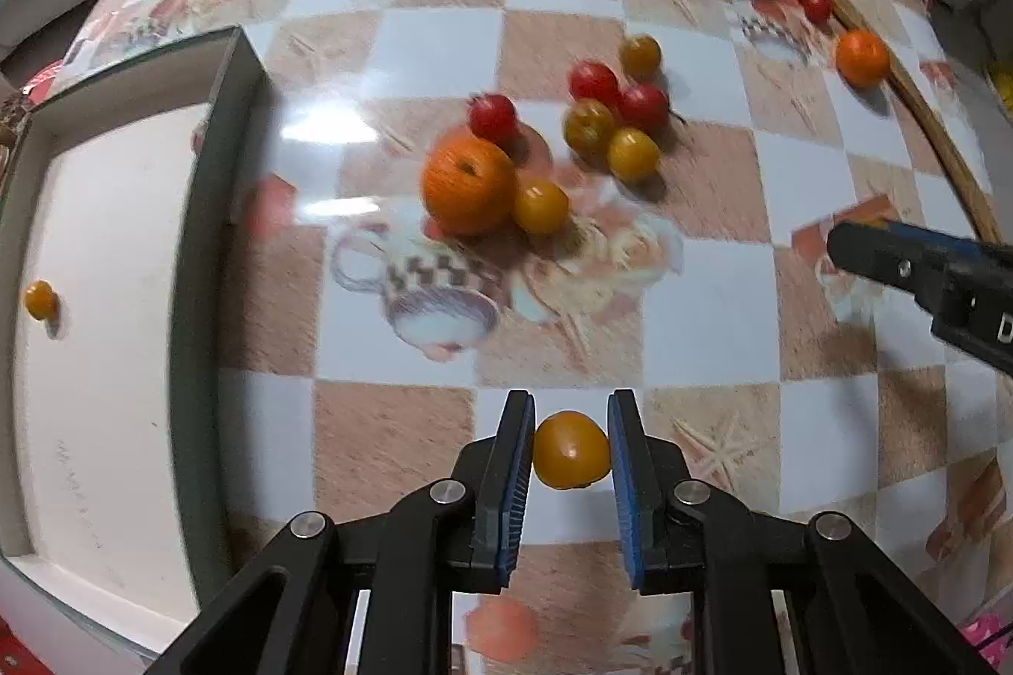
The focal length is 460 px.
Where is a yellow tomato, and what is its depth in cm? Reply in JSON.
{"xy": [568, 444], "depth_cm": 11.5}
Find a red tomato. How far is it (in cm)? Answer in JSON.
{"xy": [589, 79], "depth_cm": 18.8}
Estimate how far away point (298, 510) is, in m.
0.146
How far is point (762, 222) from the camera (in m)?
0.206
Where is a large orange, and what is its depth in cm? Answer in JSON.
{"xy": [469, 180], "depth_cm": 15.7}
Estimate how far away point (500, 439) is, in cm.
9.8
